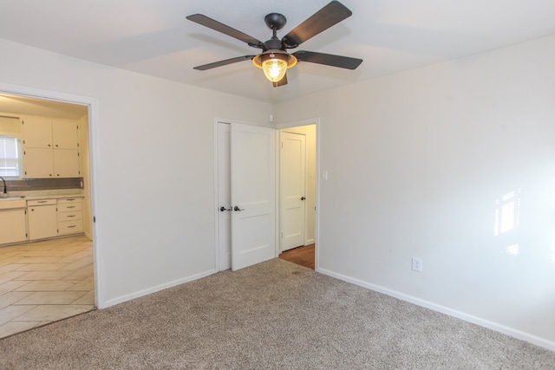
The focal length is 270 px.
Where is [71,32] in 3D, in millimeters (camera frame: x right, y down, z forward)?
(-1586, -1176, 2061)

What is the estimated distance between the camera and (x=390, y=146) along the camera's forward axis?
2.99 meters

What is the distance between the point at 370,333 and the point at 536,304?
1357 mm

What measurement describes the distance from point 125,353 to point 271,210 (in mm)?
2593

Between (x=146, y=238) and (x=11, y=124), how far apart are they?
176 inches

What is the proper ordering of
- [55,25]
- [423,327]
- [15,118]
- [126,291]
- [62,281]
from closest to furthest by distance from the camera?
[55,25] < [423,327] < [126,291] < [62,281] < [15,118]

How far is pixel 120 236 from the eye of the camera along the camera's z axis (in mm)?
2863

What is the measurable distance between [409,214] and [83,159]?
634cm

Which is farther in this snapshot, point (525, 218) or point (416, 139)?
point (416, 139)

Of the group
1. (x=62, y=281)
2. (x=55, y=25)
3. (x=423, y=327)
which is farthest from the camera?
(x=62, y=281)

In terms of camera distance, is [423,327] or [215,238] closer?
[423,327]

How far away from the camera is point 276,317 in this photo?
2.58 m

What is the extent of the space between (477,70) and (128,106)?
3.43m

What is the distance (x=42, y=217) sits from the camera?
5.25m

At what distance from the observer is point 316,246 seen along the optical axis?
12.4ft

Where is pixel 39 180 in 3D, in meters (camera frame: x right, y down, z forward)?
(-4.92, -0.09, 5.53)

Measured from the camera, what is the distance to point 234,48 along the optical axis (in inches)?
90.7

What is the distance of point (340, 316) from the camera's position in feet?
8.52

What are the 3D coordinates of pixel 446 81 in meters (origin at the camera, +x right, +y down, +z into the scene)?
(1.63, -1.00, 2.58)

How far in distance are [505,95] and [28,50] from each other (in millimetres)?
4111

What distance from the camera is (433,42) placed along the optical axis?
219cm

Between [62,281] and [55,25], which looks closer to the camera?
[55,25]

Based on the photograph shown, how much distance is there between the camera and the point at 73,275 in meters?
3.65
